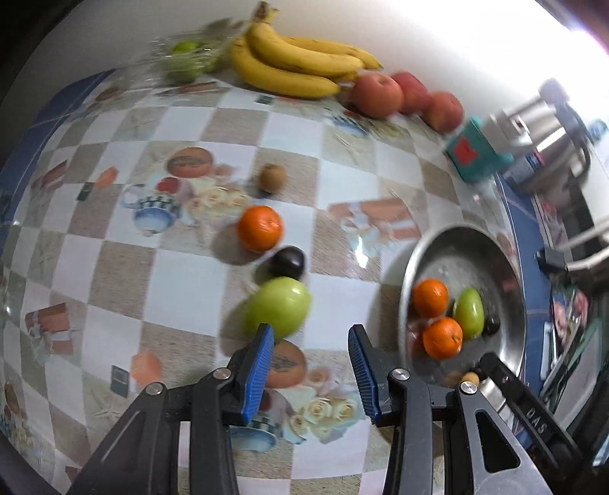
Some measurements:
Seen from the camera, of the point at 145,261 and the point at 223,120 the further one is the point at 223,120.
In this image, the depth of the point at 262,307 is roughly 5.7 in.
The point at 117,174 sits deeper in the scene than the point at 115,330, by 1.3 in.
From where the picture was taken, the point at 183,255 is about 6.8 in away.
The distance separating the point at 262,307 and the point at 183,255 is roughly 3.4 in.
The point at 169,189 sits 7.2 in from the camera.
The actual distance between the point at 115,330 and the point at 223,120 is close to 9.5 in.
